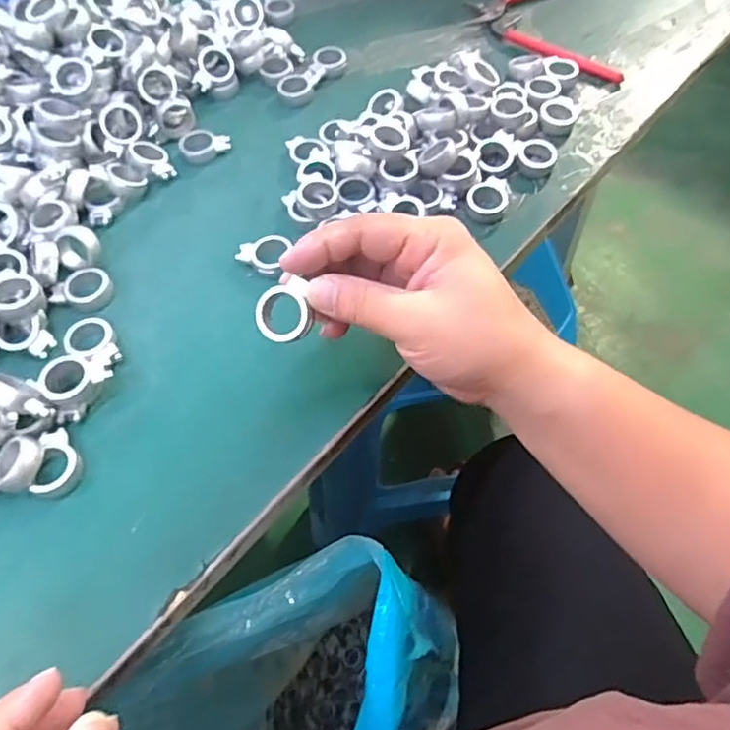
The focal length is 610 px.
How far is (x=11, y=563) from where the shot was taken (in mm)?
294

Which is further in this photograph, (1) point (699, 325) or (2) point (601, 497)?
(1) point (699, 325)

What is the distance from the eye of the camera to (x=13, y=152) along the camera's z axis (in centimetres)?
39.7

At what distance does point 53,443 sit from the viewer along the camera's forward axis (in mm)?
313

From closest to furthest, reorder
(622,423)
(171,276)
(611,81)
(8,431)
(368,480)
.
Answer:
(622,423), (8,431), (171,276), (611,81), (368,480)

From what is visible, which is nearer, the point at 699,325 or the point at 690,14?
the point at 690,14

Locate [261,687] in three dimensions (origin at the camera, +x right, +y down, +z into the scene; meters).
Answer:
(-0.108, 0.339, 0.660)

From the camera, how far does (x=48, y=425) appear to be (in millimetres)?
321

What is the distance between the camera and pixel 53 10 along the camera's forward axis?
40.9 cm

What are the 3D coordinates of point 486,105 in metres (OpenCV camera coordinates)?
(0.083, -0.176, 0.406)

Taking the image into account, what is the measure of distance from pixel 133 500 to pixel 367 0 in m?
0.45

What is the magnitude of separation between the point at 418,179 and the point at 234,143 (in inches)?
5.40

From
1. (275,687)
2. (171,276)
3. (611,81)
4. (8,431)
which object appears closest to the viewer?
(8,431)

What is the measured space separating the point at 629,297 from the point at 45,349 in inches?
44.63

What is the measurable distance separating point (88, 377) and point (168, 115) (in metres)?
0.22

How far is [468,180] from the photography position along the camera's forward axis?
384mm

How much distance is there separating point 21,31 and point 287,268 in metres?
0.28

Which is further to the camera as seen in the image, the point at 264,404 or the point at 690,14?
the point at 690,14

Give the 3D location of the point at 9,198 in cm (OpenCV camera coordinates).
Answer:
(-21.3, -10.1, 37.8)

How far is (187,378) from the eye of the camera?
1.112ft

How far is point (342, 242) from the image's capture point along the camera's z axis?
267 mm

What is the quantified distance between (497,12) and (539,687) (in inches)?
20.63

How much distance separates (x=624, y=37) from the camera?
1.574ft
